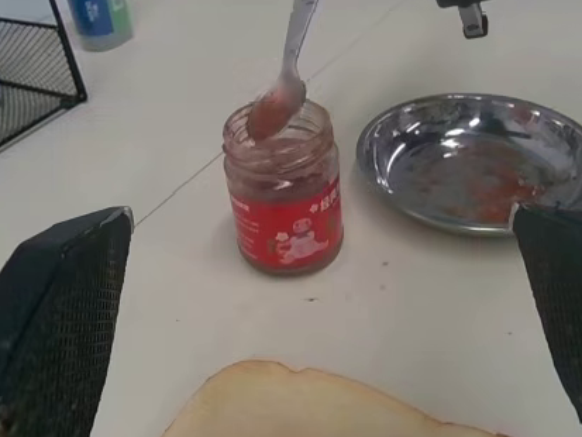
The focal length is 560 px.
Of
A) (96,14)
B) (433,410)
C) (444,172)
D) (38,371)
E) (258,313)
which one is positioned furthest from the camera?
(96,14)

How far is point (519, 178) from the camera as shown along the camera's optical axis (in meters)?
0.33

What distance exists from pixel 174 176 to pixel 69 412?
1.034 feet

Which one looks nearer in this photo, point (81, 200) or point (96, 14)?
point (81, 200)

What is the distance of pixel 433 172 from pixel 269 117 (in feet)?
0.43

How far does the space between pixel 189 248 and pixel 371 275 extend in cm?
10.4

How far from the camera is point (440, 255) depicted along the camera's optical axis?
0.30 meters

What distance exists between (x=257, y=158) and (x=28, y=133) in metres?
0.28

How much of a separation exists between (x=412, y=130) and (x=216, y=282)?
6.55 inches

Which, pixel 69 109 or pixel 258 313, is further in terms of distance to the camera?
pixel 69 109

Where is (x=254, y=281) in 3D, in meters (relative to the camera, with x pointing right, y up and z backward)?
(-0.019, -0.033, -0.297)

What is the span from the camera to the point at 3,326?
0.203 feet

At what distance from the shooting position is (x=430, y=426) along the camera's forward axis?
21.7 centimetres

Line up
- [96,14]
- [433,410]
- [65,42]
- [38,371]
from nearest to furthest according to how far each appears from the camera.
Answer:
1. [38,371]
2. [433,410]
3. [65,42]
4. [96,14]

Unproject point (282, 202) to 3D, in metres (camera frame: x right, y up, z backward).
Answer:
(-0.004, 0.008, -0.259)

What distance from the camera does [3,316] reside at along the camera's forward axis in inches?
2.48

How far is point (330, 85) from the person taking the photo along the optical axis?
1.515 feet

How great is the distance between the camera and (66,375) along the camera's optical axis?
0.07m

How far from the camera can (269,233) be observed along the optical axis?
27.3 cm

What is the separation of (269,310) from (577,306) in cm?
21.0

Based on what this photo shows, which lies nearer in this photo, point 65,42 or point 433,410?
point 433,410

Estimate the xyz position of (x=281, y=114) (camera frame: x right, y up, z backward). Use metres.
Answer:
(-0.005, 0.049, -0.261)

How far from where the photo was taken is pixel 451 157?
0.35m
